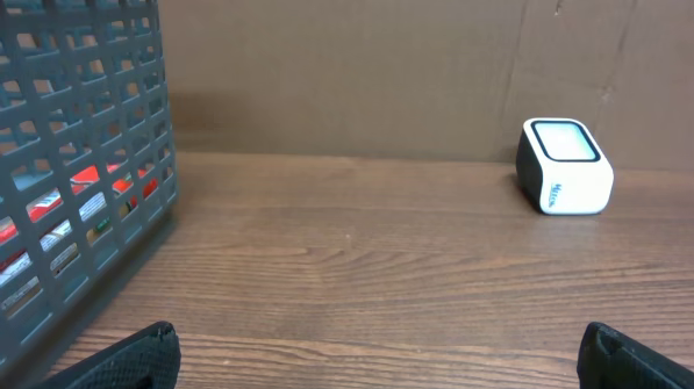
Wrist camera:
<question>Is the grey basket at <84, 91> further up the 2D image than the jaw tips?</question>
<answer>yes</answer>
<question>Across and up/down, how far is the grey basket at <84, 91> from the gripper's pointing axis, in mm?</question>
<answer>199 millimetres to the left; 33 millimetres up</answer>
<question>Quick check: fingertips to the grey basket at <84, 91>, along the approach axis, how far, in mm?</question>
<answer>196 millimetres</answer>
